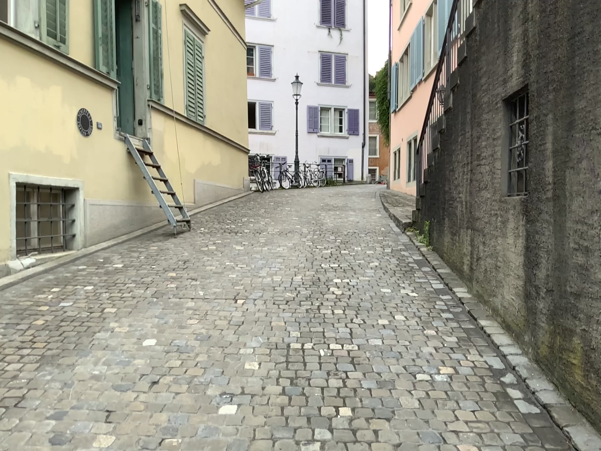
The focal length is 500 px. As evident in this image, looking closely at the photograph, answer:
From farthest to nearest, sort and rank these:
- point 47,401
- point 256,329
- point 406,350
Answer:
point 256,329, point 406,350, point 47,401

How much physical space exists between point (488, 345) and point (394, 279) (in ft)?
5.24

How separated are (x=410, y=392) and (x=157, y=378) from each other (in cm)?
144

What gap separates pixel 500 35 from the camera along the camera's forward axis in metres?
3.78

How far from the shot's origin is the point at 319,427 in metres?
2.43

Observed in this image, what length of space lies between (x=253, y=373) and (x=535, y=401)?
5.13ft

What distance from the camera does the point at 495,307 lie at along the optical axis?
12.6 feet

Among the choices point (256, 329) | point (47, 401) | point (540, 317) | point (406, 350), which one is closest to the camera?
point (47, 401)

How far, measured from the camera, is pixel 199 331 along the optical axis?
3.58m

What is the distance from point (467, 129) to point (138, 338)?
134 inches

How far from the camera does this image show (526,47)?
327 cm

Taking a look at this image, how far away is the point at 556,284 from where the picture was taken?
2.81 m

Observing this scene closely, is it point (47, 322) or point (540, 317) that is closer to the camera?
point (540, 317)

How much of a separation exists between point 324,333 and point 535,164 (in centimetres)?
179

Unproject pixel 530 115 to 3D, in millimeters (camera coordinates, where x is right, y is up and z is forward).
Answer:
(1500, 706, 3188)

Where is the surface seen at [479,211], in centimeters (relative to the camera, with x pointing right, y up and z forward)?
(156, 12, 425)

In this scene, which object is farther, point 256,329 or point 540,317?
point 256,329

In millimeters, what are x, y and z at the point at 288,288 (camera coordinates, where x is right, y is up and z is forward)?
(-63, -584, 4613)

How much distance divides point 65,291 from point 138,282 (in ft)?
2.08

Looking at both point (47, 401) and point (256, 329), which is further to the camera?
point (256, 329)

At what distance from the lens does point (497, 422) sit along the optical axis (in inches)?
98.9

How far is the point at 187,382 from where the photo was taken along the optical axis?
2.83 metres

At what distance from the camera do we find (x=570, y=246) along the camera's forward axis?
2629mm
